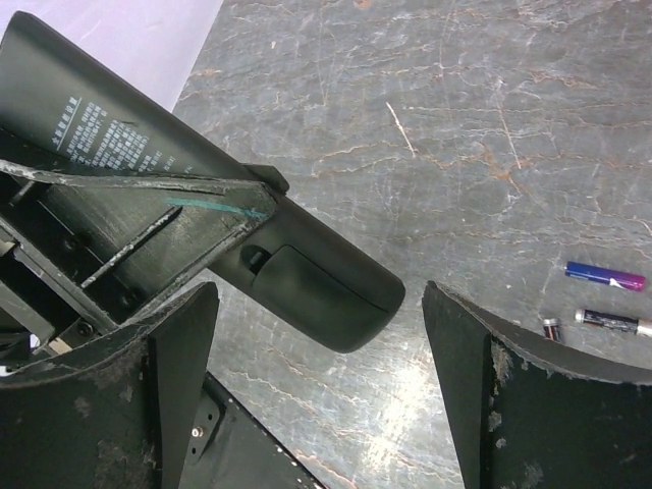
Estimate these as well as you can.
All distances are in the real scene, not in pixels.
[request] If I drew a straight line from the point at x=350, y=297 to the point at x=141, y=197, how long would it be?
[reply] The Euclidean distance from the point at x=350, y=297 to the point at x=141, y=197 measures 91 mm.
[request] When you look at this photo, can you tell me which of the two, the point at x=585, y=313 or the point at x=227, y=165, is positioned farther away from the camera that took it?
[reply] Of the point at x=585, y=313 and the point at x=227, y=165, the more distant from the viewpoint is the point at x=585, y=313.
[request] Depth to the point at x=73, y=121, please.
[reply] From the lens, the point at x=73, y=121 is about 145 mm away.
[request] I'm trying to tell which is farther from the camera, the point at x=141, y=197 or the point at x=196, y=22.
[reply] Looking at the point at x=141, y=197 and the point at x=196, y=22, the one further back is the point at x=196, y=22.
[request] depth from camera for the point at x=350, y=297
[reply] The point at x=350, y=297 appears at a camera distance of 167 mm.
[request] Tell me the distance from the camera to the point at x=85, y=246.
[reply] From the viewpoint of this photo, the point at x=85, y=246 is 155 mm away.
